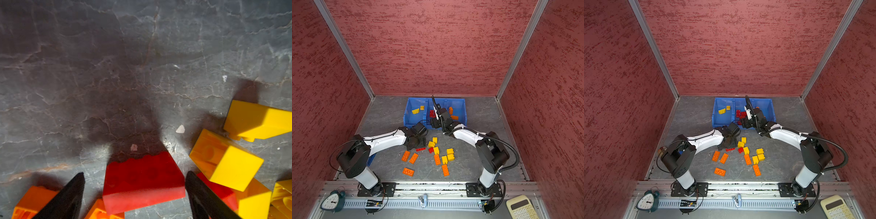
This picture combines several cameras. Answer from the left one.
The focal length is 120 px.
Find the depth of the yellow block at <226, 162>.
10.4 centimeters

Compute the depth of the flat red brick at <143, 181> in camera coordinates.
9.5 centimeters

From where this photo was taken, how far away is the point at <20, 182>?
10.3 centimeters

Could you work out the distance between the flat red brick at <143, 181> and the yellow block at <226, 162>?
6.7 centimeters

